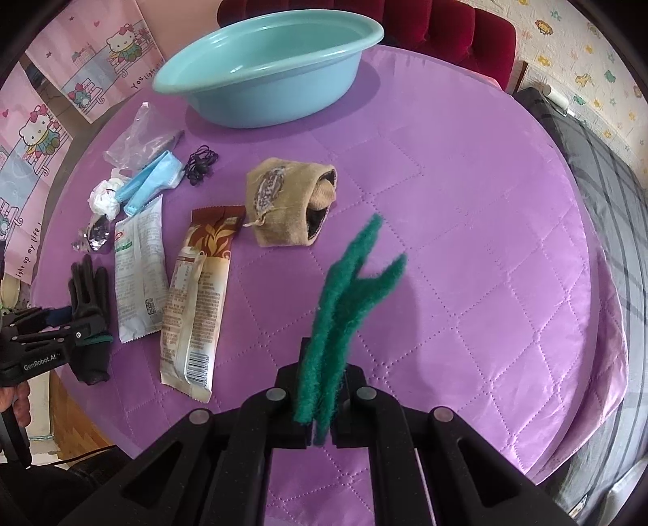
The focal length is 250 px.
**Determine the distance from the tan cloth pouch at (288,196) to the snack packet at (199,282).**
4 inches.

**I want to know how far the tan cloth pouch at (288,196) is from the camera.**
6 inches.

**How far would I have to move to get from the teal basin at (275,68) to the purple table cover at (500,324) in a straight line?**
10 inches.

